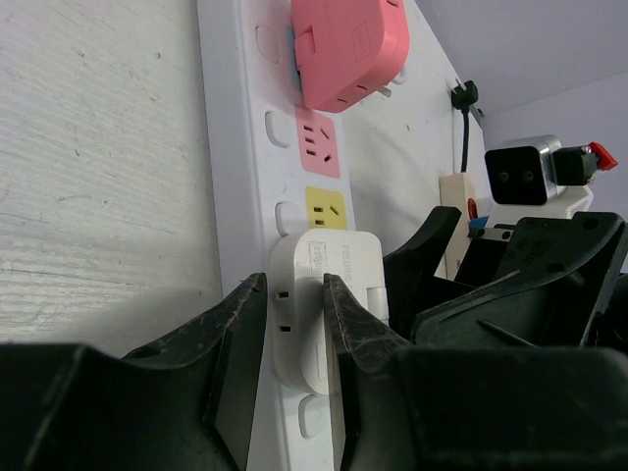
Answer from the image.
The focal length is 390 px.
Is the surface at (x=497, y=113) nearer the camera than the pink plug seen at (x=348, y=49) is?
no
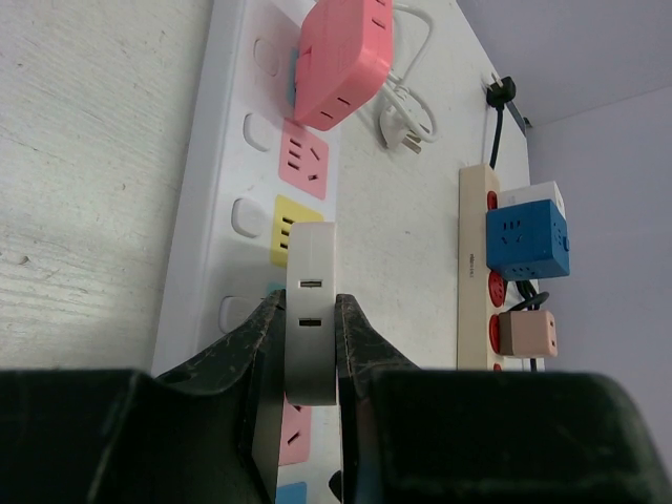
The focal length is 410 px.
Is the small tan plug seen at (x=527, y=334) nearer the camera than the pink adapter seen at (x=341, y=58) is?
no
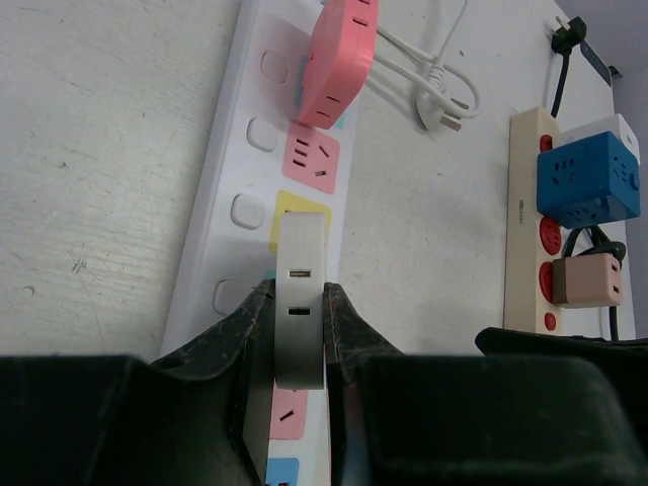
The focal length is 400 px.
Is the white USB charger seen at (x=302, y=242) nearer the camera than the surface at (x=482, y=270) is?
yes
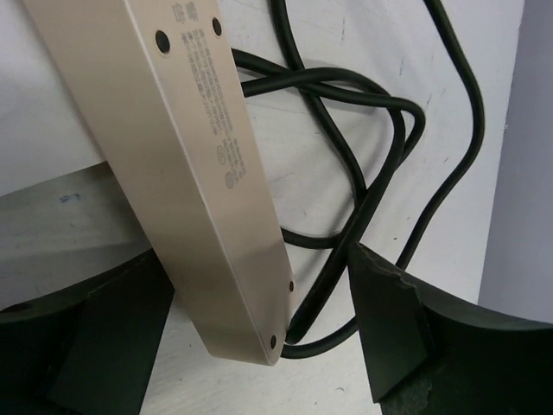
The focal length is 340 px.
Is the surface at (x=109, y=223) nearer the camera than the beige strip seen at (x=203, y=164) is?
no
